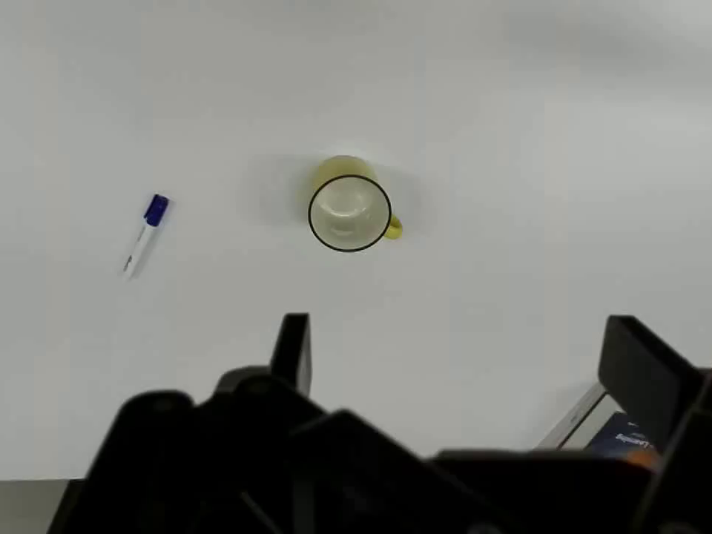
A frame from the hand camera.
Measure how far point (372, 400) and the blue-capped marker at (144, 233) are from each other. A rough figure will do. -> around 0.45 metres
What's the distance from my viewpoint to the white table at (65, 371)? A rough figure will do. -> around 0.82 metres
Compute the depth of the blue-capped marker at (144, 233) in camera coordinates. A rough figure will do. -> around 0.71 metres
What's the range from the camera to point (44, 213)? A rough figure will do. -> around 0.68 metres
